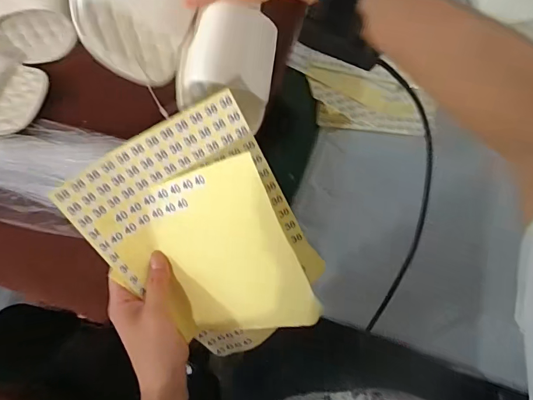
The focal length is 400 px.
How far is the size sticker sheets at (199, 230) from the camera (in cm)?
34.2
